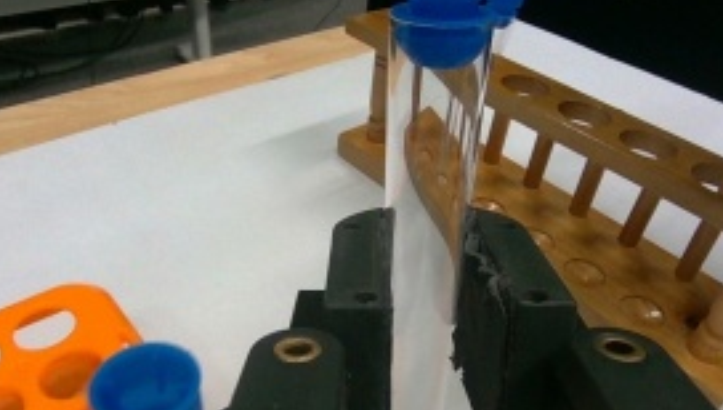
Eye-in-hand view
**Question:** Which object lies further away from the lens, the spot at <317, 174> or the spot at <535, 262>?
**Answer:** The spot at <317, 174>

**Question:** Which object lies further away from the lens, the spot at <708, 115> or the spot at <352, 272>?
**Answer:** The spot at <708, 115>

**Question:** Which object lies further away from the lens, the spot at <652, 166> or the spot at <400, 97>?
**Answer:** The spot at <652, 166>

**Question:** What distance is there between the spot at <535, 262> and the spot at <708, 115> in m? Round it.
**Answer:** 0.45 m

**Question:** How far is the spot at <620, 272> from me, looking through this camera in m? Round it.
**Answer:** 0.27 m

